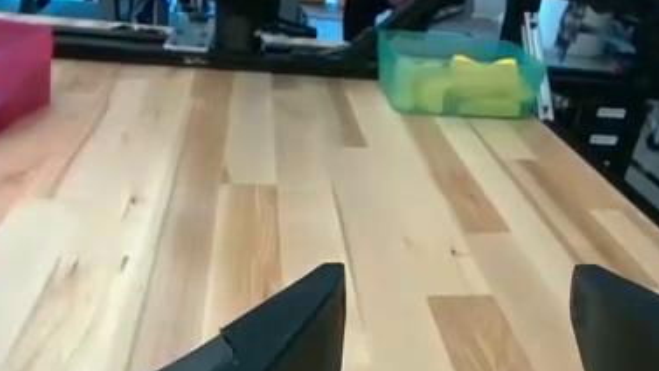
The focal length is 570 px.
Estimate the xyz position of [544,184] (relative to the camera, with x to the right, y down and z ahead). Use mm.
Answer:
(169, -1, 425)

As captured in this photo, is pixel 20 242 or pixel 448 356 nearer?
pixel 448 356

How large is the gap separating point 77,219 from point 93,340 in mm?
96

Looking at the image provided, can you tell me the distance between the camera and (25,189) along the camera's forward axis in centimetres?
36.3

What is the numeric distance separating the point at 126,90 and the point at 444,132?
0.271 m

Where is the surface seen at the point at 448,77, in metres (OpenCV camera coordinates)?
(0.115, -0.103, 0.533)

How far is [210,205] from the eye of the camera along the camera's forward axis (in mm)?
365

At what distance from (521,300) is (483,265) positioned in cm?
3.4

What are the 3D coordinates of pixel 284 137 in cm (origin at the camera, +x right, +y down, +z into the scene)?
(-3.3, -3.7, 45.0)

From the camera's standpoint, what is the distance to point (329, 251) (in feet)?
1.102

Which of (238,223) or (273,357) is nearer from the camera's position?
(273,357)

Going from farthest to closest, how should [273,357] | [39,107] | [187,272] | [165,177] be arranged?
[39,107] > [165,177] > [187,272] > [273,357]

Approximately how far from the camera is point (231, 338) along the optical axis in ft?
0.247

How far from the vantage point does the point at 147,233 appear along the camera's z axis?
0.336 meters

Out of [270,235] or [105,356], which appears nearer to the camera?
[105,356]

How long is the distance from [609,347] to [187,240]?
28.1cm

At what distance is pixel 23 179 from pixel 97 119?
8.8 cm

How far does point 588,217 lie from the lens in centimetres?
39.0

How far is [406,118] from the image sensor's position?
20.04 inches

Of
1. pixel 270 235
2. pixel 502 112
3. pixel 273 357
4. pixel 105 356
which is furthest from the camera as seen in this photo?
pixel 502 112

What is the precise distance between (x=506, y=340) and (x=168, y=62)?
1.369 ft

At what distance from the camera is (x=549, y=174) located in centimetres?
44.1

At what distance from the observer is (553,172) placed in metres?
0.445
